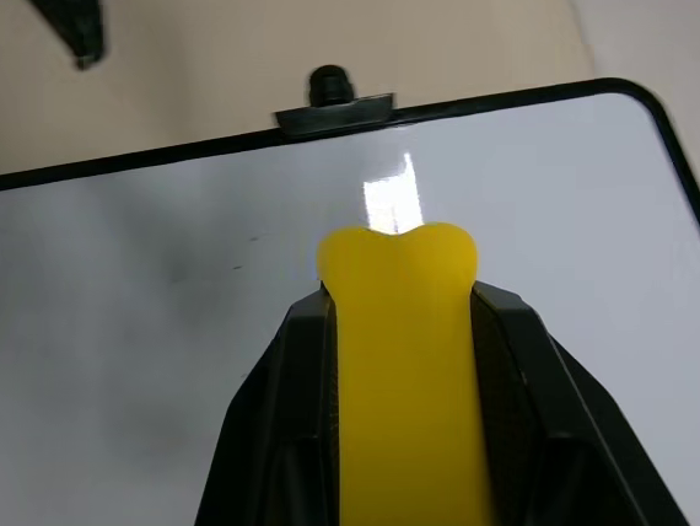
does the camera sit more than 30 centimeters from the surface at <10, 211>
nope

